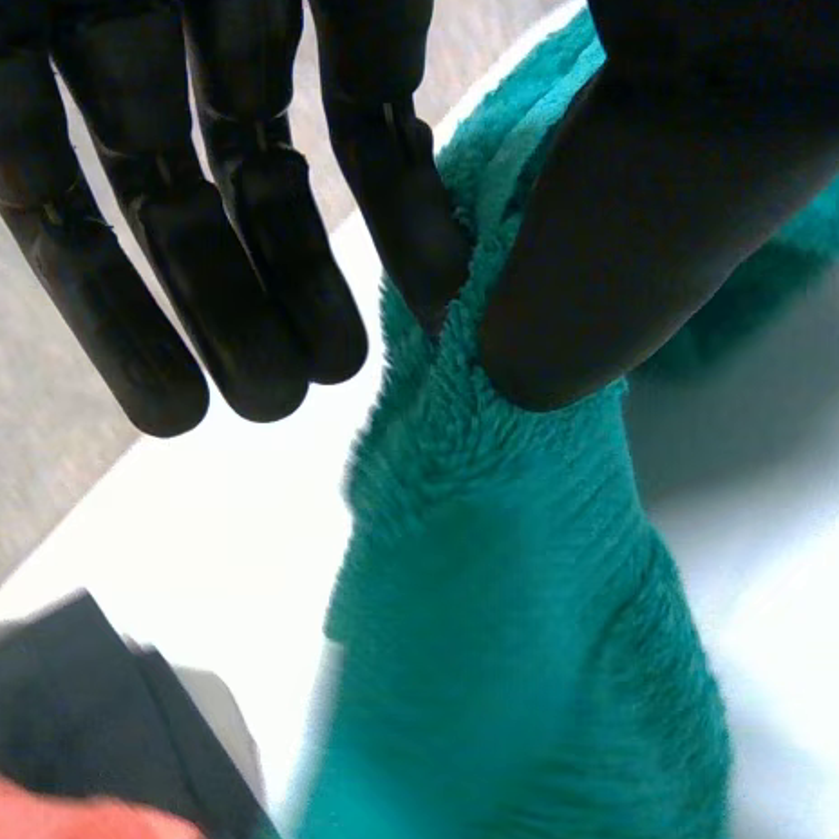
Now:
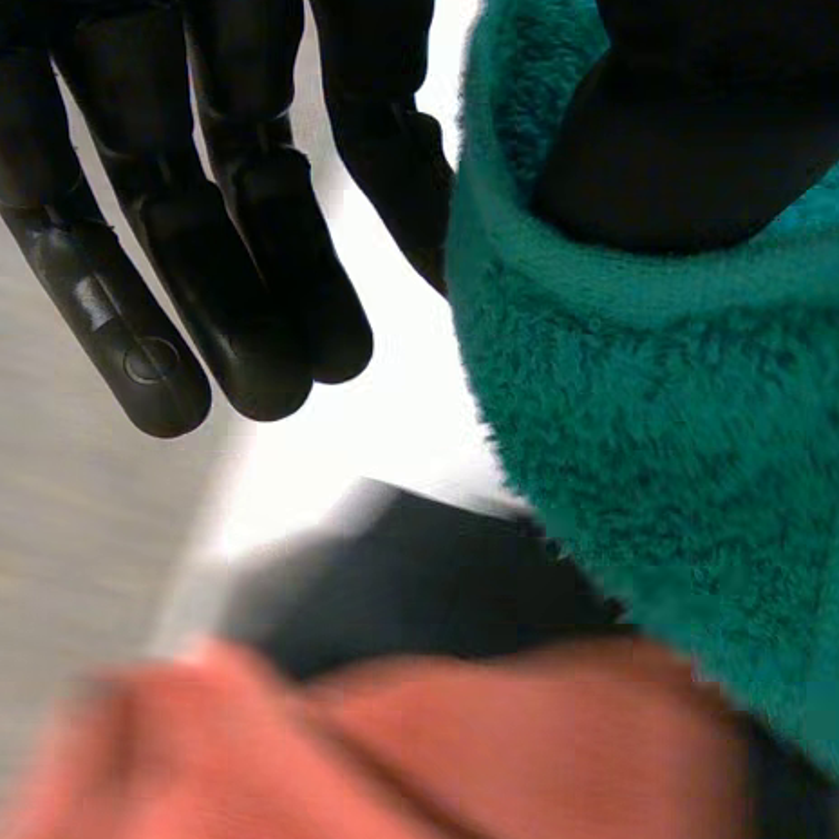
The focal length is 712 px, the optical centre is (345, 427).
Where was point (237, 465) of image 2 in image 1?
[45, 536]
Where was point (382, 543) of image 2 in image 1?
[36, 639]
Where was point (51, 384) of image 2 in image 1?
out of view
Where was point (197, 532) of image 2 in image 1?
out of view
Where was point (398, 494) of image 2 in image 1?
[82, 601]
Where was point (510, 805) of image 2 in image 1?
out of view
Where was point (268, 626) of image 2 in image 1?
out of view
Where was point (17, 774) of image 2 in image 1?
out of view
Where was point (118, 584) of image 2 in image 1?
out of view
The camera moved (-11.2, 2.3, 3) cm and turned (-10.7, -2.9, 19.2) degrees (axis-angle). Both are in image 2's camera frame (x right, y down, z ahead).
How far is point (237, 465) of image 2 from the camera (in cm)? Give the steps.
Same point in image 1: (45, 536)
Lens distortion: small
Corrected for the turn = (45, 536) rotated by (10.7, 2.9, -19.2) degrees = (121, 487)
Parallax in x = 121 - 237 = -116 px
Pixels from centre = 121 - 345 = -224 px
Depth = (focal length * move right - pixels from centre * move ahead) / parallax = (712 * (-11.2) - (-224) * 3) / (-116) = (-7974.4 - (-672)) / (-116) = -7302.4 / (-116) = 63.0 cm
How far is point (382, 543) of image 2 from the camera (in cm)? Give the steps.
Same point in image 1: (36, 639)
Lens distortion: small
Corrected for the turn = (36, 639) rotated by (10.7, 2.9, -19.2) degrees = (150, 577)
Parallax in x = 150 - 382 = -232 px
Pixels from centre = 150 - 345 = -195 px
Depth = (focal length * move right - pixels from centre * move ahead) / parallax = (712 * (-11.2) - (-195) * 3) / (-232) = (-7974.4 - (-585)) / (-232) = -7389.4 / (-232) = 31.9 cm
